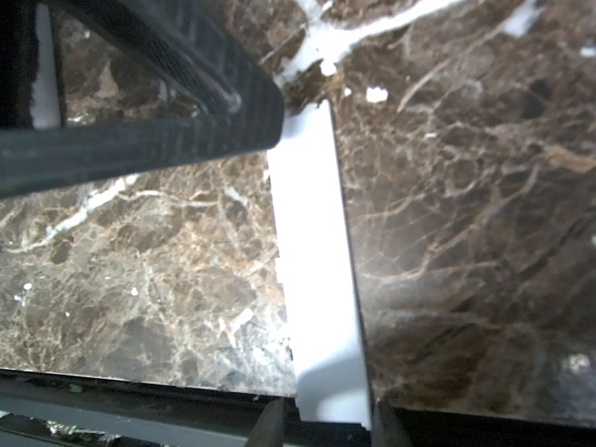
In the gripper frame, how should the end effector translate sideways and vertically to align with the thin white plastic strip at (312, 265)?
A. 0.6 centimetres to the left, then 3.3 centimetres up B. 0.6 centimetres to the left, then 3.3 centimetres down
A. 0.6 centimetres to the left, then 3.3 centimetres up
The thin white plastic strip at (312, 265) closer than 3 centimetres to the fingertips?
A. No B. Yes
A. No
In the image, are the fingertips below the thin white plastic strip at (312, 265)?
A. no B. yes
B. yes
